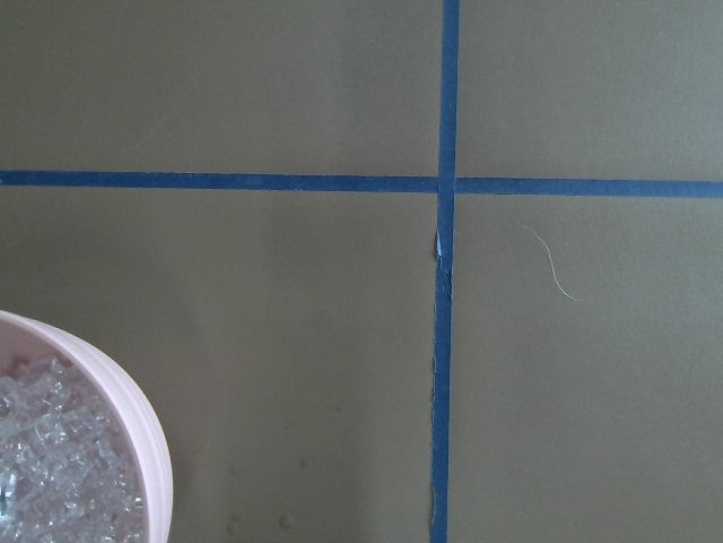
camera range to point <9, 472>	268 millimeters
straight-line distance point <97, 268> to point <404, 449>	224 millimeters
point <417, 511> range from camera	313 millimeters
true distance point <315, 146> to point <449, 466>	213 millimeters
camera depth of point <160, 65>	340 millimeters
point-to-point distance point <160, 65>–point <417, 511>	324 millimeters
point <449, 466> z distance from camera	314 millimeters
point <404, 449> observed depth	316 millimeters
